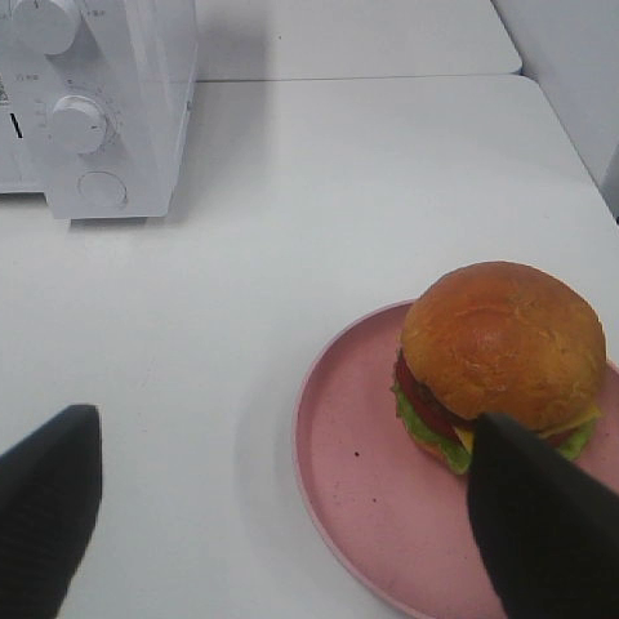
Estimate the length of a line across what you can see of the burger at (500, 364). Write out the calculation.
Real span ~ 12.1 cm
Edges: (393, 380), (605, 350)
Apparent span = sqrt((605 - 393)**2 + (380 - 350)**2) = 214 px
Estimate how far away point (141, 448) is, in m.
0.389
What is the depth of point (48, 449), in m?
0.095
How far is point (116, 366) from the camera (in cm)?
43.0
